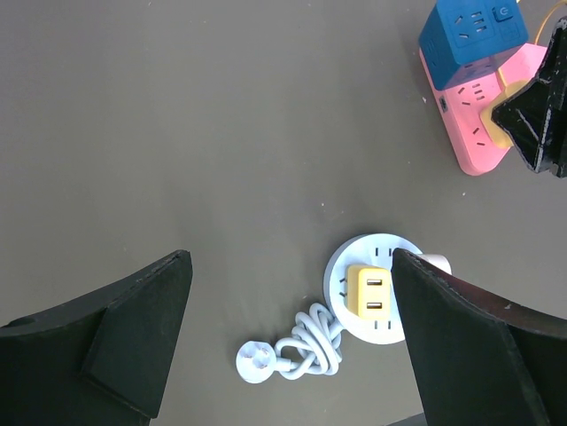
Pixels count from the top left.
the pink power strip along-axis offset from the gripper tips: 22 cm
the yellow plug near (368, 283) offset left or right of the gripper: right: 6 cm
jaw tip to the blue cube distance: 25 cm
fingertip plane to the yellow plug near (368, 283): 5 cm
